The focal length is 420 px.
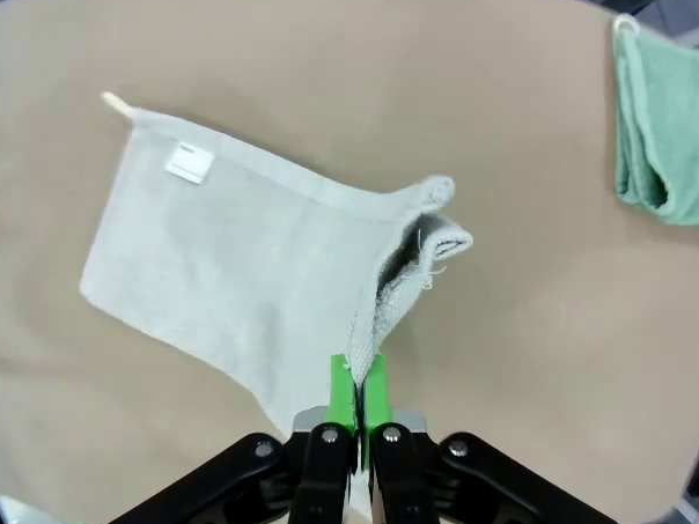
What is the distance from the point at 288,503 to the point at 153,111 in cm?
31.3

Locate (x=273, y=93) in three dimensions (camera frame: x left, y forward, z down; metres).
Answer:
(0.059, 0.305, -0.132)

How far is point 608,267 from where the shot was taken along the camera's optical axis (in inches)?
13.25

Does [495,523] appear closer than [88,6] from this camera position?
Yes

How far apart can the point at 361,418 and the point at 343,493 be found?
46 mm

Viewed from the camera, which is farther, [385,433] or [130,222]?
[130,222]

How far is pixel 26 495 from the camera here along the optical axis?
0.352m

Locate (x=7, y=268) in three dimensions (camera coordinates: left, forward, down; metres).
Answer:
(0.338, 0.315, 0.005)

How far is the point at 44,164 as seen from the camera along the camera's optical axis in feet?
0.995

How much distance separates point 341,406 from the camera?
117 millimetres

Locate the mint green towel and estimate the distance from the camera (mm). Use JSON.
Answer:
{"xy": [666, 125], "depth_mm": 301}

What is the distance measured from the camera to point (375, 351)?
138 mm

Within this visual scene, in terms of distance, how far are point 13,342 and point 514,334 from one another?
0.490m

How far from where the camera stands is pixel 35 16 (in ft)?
0.914

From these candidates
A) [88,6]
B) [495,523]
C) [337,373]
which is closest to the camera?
[495,523]

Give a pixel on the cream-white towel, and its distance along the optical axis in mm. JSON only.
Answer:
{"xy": [241, 285], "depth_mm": 326}

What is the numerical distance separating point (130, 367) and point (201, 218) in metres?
0.153

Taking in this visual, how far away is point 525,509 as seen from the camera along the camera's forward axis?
0.074 m

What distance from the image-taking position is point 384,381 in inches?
5.04
